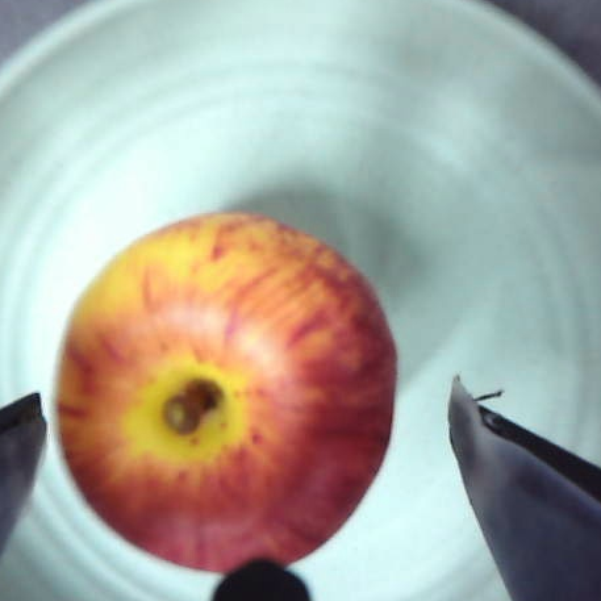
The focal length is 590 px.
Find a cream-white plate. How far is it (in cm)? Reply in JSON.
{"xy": [392, 119], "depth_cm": 15.9}
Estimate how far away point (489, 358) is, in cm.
16.5
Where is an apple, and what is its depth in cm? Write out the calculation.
Position in the image: (229, 375)
Edges: (203, 568), (249, 214)
Apparent size = sqrt((249 - 203)^2 + (568 - 214)^2) = 357 px
True size: about 6.7 cm
Depth = focal length * true size / apparent size = 590 * 6.7 / 357 = 11.1 cm
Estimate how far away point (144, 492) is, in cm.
11.0
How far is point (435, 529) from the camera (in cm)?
17.0
